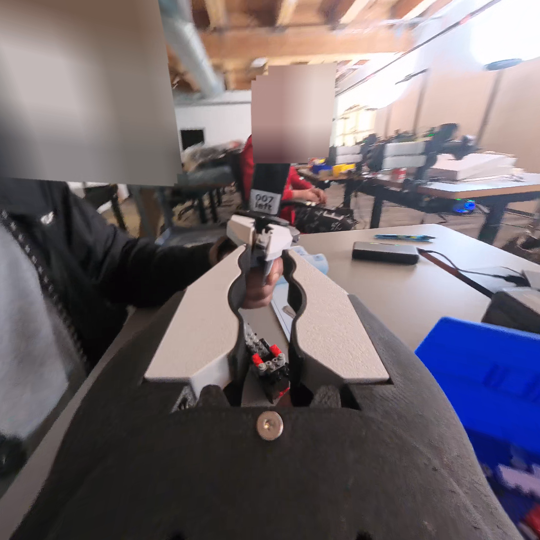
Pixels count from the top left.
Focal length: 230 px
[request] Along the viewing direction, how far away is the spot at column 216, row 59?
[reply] I'd estimate 15.4 feet.
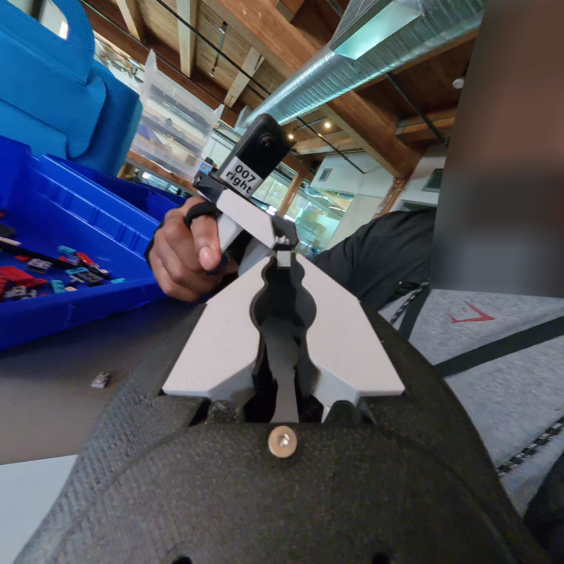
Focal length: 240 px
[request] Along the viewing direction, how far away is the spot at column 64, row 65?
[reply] I'd estimate 1.2 feet.
